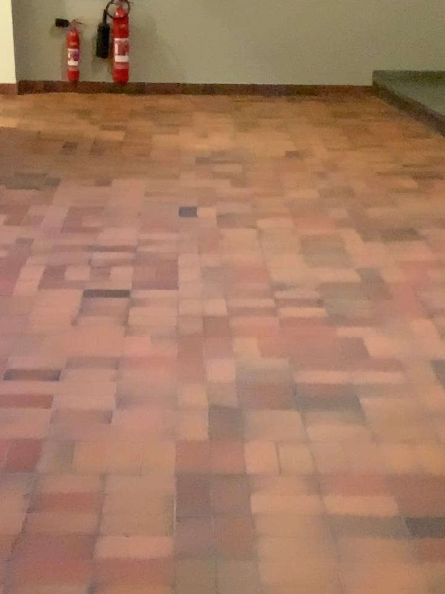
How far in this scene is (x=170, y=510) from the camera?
2.59m

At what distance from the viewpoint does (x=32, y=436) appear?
9.66ft

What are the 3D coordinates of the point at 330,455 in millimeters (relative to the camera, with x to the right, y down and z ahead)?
(324, 471, 2886)

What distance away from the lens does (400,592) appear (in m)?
2.28

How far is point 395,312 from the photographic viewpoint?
157 inches

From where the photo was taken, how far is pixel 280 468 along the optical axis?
2.80 metres

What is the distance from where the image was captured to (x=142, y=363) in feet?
11.4

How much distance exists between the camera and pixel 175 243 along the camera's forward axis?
15.5ft

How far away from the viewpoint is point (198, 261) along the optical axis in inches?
177

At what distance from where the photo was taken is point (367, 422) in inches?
121

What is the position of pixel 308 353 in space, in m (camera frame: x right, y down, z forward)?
(0.31, 0.21, 3.58)
